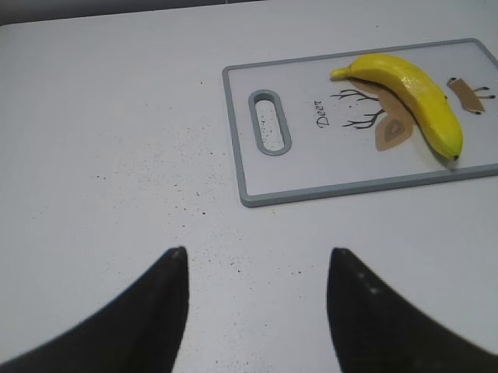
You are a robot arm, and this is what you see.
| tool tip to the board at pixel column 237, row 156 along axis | 31 centimeters |
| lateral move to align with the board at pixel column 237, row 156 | left by 2 centimeters |
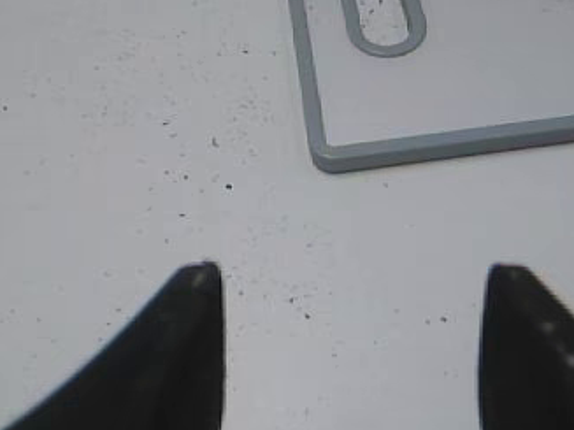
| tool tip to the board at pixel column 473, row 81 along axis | 29 centimeters |
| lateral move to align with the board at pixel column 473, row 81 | right by 6 centimeters |
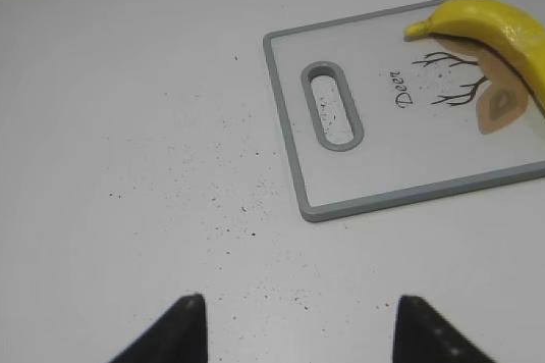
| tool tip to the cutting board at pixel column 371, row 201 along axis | 26 centimeters |
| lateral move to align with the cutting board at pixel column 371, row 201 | right by 6 centimeters |
